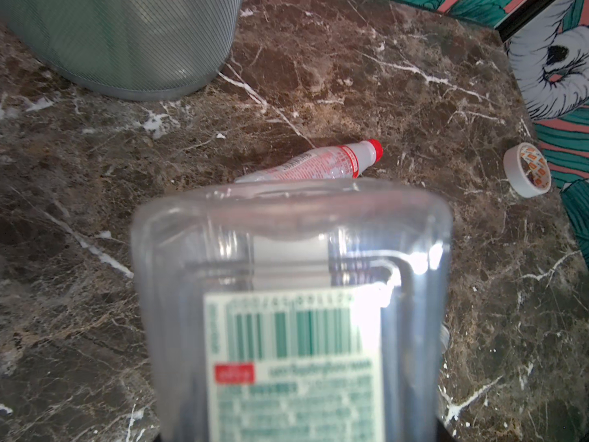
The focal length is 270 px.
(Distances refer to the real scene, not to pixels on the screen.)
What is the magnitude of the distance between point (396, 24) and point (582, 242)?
1.857 feet

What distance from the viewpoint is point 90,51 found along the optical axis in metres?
0.221

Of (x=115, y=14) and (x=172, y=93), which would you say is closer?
(x=115, y=14)

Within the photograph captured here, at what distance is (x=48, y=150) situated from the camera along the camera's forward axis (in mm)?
244

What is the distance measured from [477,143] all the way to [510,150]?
7.4 centimetres

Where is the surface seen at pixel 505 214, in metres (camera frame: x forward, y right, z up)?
(0.451, 0.357, 0.011)

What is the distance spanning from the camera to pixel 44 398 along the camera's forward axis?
0.206 metres

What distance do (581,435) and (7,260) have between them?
714mm

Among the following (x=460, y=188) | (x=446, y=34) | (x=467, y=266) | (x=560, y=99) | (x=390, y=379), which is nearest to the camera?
(x=390, y=379)

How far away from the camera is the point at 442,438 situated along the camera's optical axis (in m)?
0.061

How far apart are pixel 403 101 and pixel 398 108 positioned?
0.021 metres

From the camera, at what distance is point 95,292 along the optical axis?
231mm

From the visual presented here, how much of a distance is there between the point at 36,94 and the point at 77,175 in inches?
3.13

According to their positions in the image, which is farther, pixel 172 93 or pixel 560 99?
pixel 560 99

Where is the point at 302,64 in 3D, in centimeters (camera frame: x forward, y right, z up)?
(37.1, 1.1, 19.8)

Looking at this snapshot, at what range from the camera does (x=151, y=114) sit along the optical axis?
28.2 centimetres

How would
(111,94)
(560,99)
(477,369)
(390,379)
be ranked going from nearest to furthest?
(390,379) < (111,94) < (477,369) < (560,99)

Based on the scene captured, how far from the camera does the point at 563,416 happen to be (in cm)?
38.6

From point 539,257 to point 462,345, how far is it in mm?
244

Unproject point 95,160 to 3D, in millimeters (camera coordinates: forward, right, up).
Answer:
(255, -181, 52)

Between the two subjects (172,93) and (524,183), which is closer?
(172,93)

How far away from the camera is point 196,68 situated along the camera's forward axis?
27.4 cm

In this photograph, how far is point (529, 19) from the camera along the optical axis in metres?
0.599
